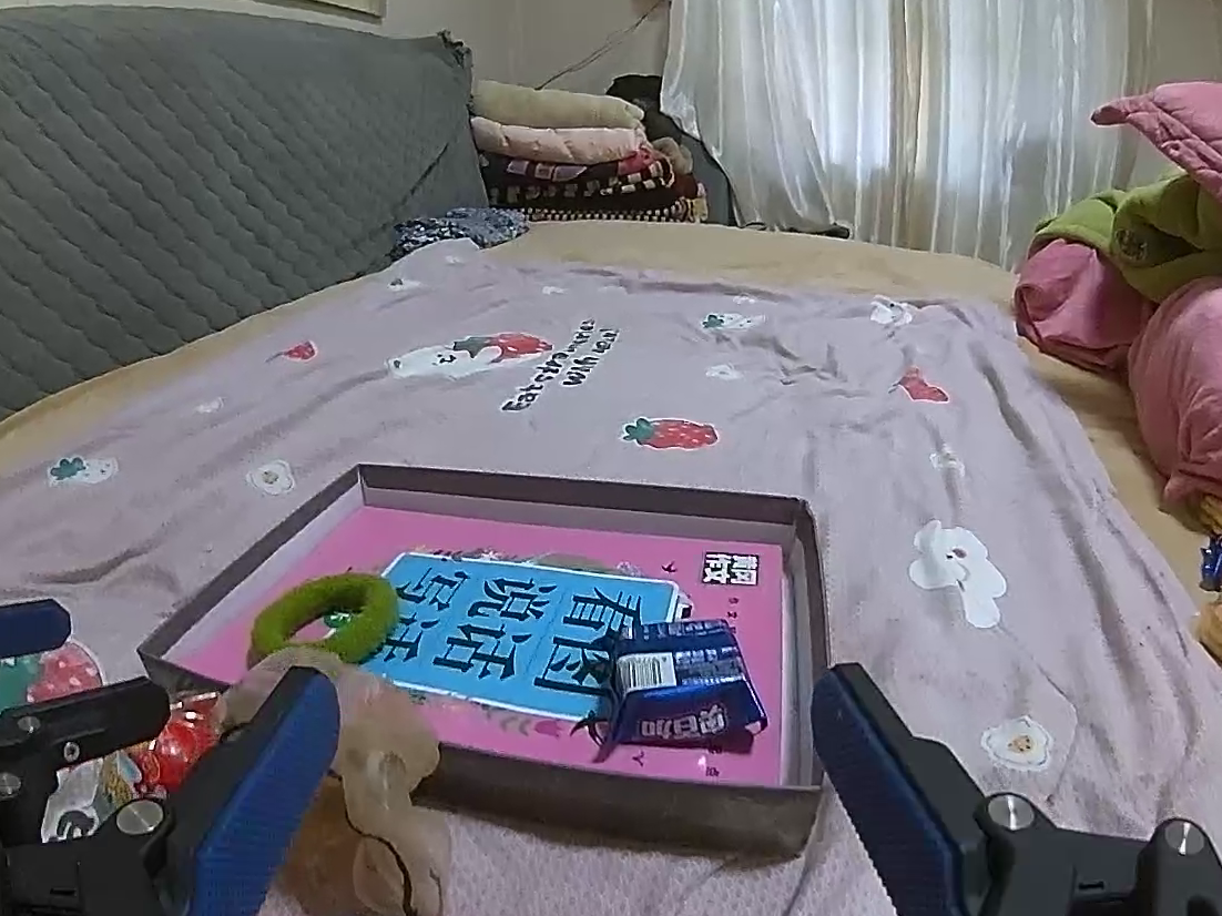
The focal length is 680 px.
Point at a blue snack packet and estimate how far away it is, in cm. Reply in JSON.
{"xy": [682, 690], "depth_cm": 25.6}
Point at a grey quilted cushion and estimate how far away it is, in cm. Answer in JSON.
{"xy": [41, 184], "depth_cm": 60.4}
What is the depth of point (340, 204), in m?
1.24
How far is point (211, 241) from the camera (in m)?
0.92
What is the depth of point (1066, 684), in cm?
27.1
